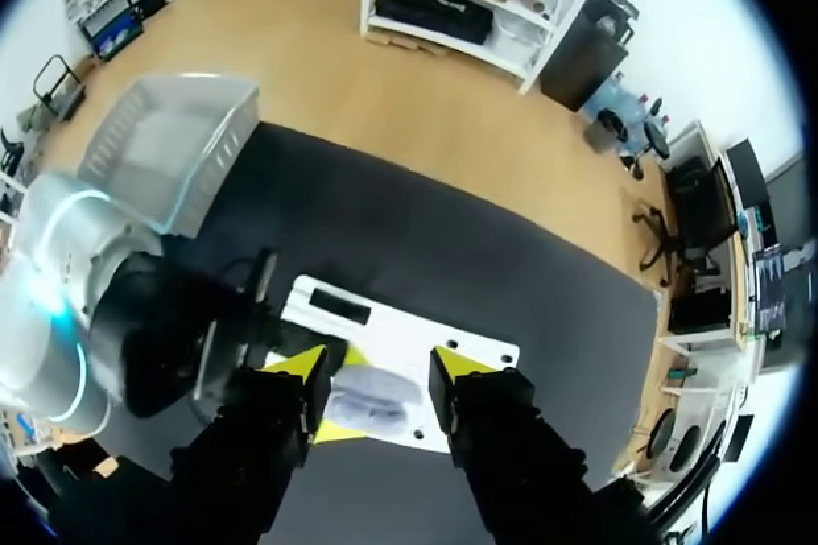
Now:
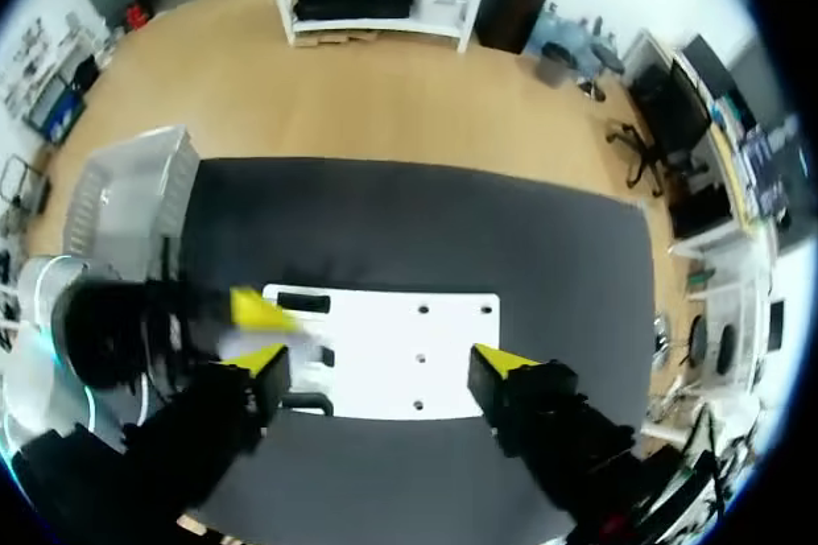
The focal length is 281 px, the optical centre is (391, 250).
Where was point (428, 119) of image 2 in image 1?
[473, 149]
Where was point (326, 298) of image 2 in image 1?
[365, 309]
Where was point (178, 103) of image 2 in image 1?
[235, 57]
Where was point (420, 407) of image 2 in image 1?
[419, 436]
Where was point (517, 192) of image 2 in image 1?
[560, 253]
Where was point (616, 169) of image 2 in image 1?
[634, 249]
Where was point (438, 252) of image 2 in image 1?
[479, 291]
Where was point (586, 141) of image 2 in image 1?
[613, 214]
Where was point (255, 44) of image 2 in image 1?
[327, 23]
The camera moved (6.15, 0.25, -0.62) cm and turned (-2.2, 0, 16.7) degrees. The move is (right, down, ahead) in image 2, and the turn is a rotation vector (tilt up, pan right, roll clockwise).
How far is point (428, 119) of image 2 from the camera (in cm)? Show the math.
Same point in image 1: (473, 149)
Lens distortion: too large to triangulate
Depth ≈ 128.3 cm
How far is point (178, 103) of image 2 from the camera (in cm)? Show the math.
Same point in image 1: (235, 57)
Lens distortion: too large to triangulate
Depth ≈ 127.7 cm
